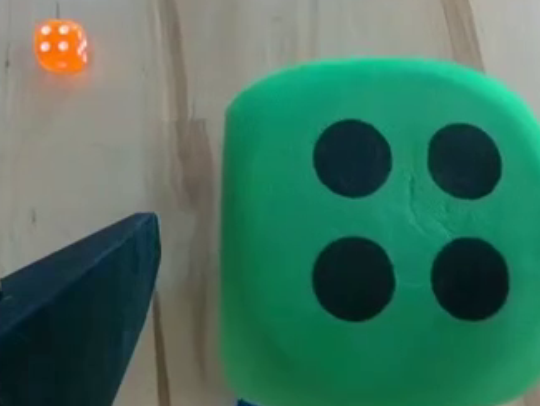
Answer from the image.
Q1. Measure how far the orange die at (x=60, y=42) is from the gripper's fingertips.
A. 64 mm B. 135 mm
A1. B

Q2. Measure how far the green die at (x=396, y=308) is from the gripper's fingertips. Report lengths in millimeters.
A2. 16 mm

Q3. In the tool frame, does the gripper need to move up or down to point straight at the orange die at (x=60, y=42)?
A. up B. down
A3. A

